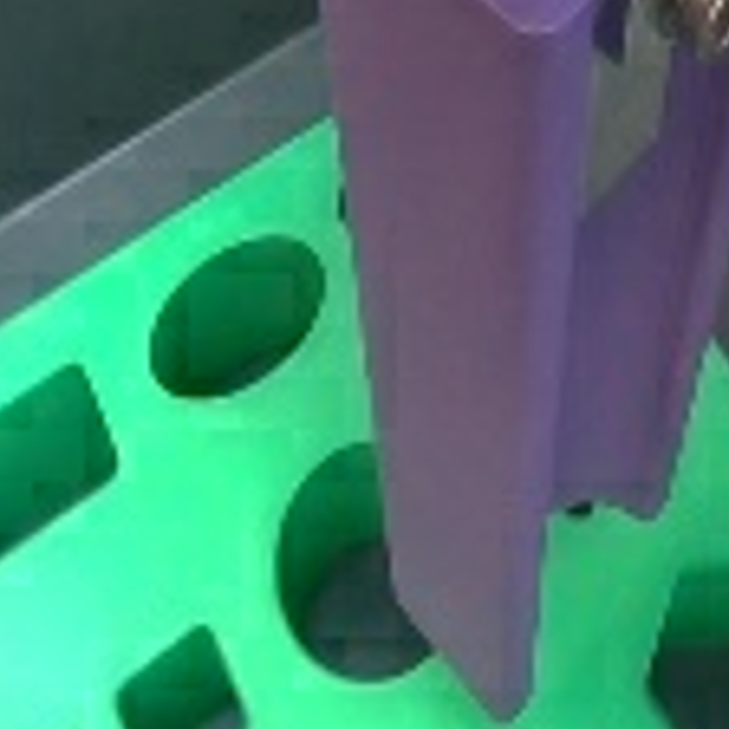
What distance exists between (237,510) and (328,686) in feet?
0.151

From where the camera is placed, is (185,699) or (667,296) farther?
(185,699)

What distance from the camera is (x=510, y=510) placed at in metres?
0.172

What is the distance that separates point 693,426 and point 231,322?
150mm

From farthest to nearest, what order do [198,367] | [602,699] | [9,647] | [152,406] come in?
[198,367], [152,406], [9,647], [602,699]

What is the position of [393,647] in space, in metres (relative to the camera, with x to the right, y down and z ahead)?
(0.010, 0.065, 0.318)

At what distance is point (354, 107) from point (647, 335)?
8.6cm

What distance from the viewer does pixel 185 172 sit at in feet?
1.310

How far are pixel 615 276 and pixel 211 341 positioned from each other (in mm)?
184

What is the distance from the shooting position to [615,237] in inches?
6.99

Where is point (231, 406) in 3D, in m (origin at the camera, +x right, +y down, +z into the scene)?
(-0.038, 0.009, 0.301)

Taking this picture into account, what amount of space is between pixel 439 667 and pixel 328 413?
6.5 cm

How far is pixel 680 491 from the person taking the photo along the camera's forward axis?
0.281 metres

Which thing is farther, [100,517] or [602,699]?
[100,517]

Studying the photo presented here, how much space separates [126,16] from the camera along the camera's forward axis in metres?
0.386

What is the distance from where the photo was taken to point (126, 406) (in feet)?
0.998

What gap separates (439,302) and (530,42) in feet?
0.163

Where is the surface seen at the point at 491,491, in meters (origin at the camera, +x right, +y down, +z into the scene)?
(0.022, 0.016, 0.172)

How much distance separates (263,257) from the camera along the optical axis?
329 millimetres

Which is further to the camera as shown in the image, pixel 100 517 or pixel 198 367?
pixel 198 367

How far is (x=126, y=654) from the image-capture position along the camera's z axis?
10.83 inches

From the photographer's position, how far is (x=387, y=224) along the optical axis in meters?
0.148

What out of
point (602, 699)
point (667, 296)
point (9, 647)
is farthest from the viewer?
point (9, 647)
